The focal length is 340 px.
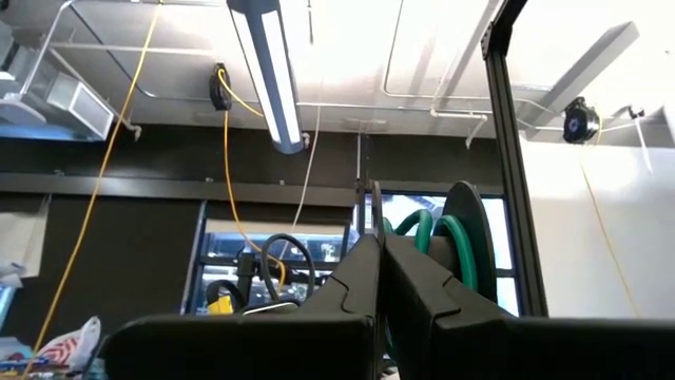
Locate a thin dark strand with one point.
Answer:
[377, 205]

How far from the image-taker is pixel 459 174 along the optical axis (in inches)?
141.73

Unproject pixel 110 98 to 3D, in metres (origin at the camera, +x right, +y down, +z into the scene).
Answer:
(-2.213, -0.908, 3.243)

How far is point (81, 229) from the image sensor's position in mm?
3264

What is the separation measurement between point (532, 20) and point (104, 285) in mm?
4047

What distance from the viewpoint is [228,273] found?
129.65 inches

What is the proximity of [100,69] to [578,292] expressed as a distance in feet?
14.607

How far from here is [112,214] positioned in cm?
332.4

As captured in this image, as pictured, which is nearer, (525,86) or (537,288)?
(537,288)

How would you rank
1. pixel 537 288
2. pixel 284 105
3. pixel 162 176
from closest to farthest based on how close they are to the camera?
1. pixel 537 288
2. pixel 284 105
3. pixel 162 176

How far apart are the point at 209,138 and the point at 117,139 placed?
0.944 m

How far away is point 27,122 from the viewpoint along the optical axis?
2562mm

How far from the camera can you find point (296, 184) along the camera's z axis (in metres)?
3.501

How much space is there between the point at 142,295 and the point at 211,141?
162.2 centimetres

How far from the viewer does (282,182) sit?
3.501 metres

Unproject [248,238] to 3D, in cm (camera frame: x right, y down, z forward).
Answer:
(-90.7, 43.8, 335.1)

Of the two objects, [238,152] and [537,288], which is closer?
[537,288]

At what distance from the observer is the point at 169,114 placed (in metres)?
3.467
